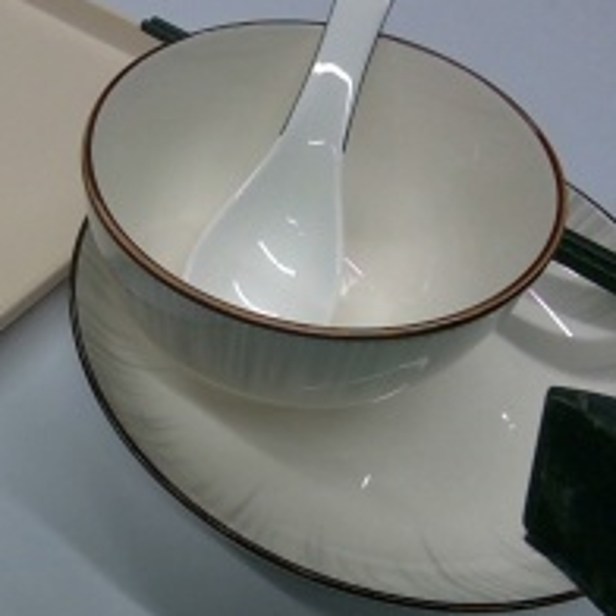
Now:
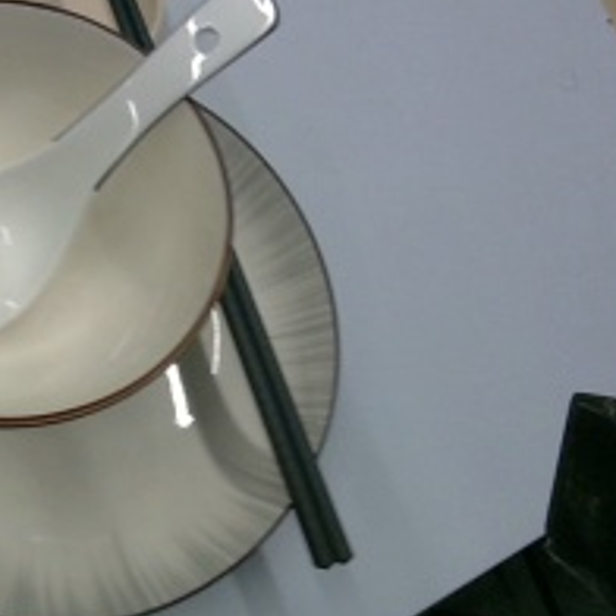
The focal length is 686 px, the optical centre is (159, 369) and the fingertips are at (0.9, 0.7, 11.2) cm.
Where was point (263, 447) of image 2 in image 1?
[608, 335]
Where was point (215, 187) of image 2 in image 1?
[460, 78]
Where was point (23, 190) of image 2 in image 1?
[275, 188]
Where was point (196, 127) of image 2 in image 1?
[405, 50]
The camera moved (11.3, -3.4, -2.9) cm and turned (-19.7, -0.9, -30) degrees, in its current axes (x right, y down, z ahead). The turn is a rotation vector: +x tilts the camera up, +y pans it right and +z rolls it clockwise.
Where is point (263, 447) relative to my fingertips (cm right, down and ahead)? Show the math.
In image 1: (608, 335)
Lens distortion: small
With the camera's turn undone = (608, 335) rotated by (19.7, 0.9, 30) degrees = (648, 344)
Shift in x = 648 - 263 = 385 px
Pixels from centre = 648 - 159 = 489 px
Depth = (focal length × move right - pixels from centre × move ahead) / shift = (686 × 11.3 - 489 × (-2.9)) / 385 = (7751.8 - (-1418.1)) / 385 = 9169.9 / 385 = 23.8 cm
Right of the camera = (x - centre x) × depth / focal length = (263 - 159) × 23.8 / 686 = 3.6 cm
Down from the camera = (y - centre y) × depth / focal length = (447 - 369) × 23.8 / 686 = 2.7 cm
From the fingertips = (right, down, depth) - fingertips = (3.6, 2.7, 23.8) - (0.9, 0.7, 11.2) = (2.7, 2.0, 12.6) cm
Between the fingers? no
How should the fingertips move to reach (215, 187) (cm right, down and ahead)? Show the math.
In image 1: (460, 78)
Lens distortion: small
With the camera's turn undone = (460, 78) rotated by (19.7, 0.9, 30) degrees = (724, 4)
Shift in x = 724 - 215 = 509 px
Pixels from centre = 724 - 159 = 565 px
Depth = (focal length × move right - pixels from centre × move ahead) / shift = (686 × 11.3 - 565 × (-2.9)) / 509 = (7751.8 - (-1638.5)) / 509 = 9390.3 / 509 = 18.4 cm
Right of the camera = (x - centre x) × depth / focal length = (215 - 159) × 18.4 / 686 = 1.5 cm
Down from the camera = (y - centre y) × depth / focal length = (187 - 369) × 18.4 / 686 = -4.9 cm
From the fingertips = (right, down, depth) - fingertips = (1.5, -4.9, 18.4) - (0.9, 0.7, 11.2) = (0.6, -5.6, 7.2) cm
Between the fingers? no
